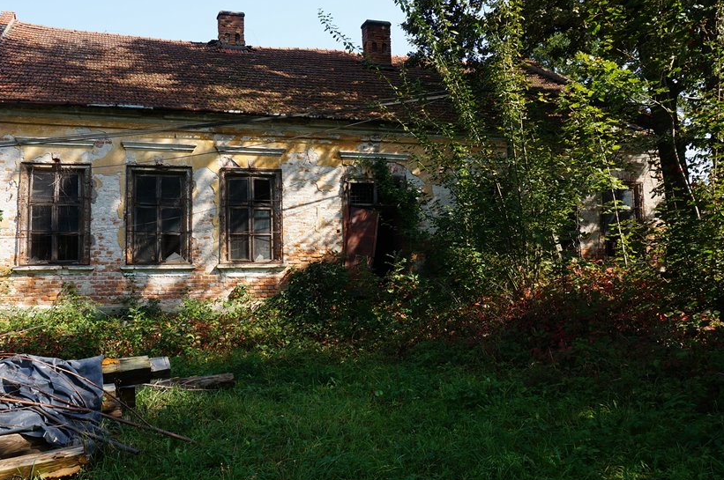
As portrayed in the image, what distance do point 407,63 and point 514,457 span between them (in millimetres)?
11232

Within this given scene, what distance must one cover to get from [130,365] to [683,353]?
5607mm

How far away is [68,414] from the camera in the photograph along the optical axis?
4.88 m

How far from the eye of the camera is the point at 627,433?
5189 mm

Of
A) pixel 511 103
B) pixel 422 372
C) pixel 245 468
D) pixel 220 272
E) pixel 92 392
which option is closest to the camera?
pixel 245 468

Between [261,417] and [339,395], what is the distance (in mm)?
1279

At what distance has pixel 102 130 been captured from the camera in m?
11.2

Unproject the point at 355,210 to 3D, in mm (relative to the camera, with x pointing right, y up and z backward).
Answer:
(-148, 631, -12849)

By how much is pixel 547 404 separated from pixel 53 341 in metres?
7.23

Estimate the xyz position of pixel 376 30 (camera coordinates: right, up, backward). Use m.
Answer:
(0.35, 5.55, -16.16)

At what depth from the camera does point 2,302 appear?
33.2 ft

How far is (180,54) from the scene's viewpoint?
46.8 ft

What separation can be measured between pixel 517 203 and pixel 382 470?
5.72 meters

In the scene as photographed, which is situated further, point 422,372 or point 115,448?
point 422,372

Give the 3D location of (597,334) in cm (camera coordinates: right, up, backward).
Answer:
(289, -116, -795)

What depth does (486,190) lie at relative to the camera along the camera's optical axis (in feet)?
31.0

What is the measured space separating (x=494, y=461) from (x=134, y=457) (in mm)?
2723

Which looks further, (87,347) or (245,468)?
(87,347)

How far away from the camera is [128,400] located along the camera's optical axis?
19.2 ft

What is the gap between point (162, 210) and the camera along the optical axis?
457 inches

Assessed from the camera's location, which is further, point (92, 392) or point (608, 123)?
point (608, 123)

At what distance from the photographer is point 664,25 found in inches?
313

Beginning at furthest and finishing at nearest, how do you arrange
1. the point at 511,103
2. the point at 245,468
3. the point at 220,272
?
1. the point at 220,272
2. the point at 511,103
3. the point at 245,468
